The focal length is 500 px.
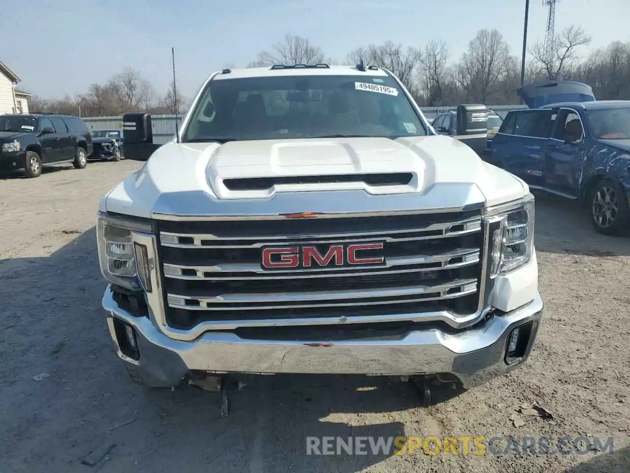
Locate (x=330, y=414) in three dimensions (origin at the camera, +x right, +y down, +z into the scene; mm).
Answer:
(89, 1024, 2857)

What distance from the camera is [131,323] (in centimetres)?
232

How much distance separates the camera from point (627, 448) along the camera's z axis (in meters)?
2.54

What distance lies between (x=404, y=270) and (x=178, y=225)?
3.34 feet

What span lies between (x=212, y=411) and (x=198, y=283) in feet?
3.48

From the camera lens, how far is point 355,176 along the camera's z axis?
2322mm

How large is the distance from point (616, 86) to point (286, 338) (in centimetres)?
5823

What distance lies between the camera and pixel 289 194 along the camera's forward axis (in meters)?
2.15

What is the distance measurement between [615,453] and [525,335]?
78cm

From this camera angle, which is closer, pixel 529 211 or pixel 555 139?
pixel 529 211

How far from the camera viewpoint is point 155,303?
2.26m

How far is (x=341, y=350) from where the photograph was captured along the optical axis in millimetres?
2184

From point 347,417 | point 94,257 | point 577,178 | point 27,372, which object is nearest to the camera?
point 347,417

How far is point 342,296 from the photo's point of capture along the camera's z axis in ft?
7.24

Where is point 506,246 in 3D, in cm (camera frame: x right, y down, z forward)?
(91, 5, 234)

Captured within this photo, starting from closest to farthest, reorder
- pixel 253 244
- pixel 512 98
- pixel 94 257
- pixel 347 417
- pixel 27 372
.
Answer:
pixel 253 244 → pixel 347 417 → pixel 27 372 → pixel 94 257 → pixel 512 98

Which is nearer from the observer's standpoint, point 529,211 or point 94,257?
point 529,211

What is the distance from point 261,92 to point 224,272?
6.91ft

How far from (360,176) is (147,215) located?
0.98 meters

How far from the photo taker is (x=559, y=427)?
271 cm

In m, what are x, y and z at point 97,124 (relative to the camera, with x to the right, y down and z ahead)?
(-16.30, -8.34, 37.06)

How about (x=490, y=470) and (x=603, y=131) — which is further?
(x=603, y=131)

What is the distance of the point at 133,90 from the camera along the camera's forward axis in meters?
76.9
